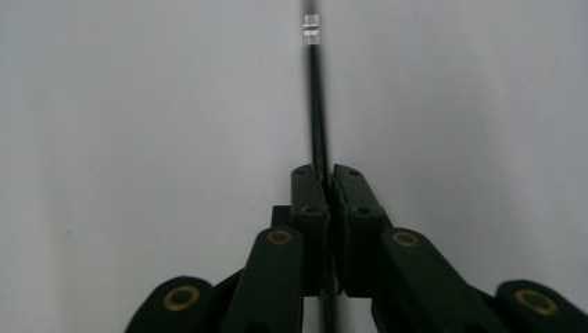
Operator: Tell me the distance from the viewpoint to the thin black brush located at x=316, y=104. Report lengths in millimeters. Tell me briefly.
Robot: 116 mm, roughly.
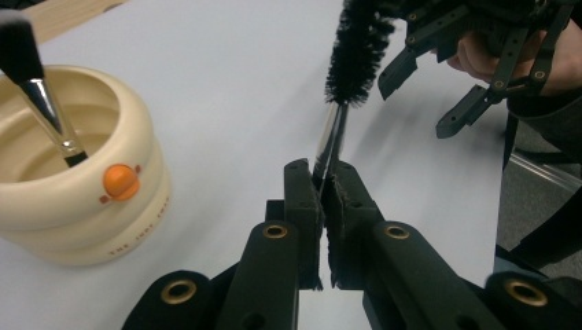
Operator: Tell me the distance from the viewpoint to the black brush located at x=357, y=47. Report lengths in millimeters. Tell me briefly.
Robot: 81 mm, roughly.
